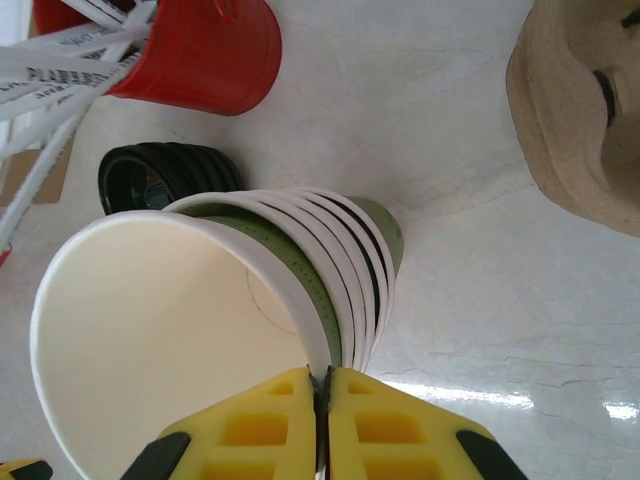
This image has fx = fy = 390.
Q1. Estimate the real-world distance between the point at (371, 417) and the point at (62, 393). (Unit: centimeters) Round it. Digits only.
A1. 10

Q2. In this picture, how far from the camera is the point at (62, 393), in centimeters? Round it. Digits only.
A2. 11

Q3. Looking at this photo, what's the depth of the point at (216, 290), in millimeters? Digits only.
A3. 165

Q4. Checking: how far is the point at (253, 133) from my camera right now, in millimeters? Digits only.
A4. 305

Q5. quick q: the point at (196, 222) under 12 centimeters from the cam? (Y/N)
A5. Y

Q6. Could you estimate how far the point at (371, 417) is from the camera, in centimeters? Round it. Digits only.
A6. 7

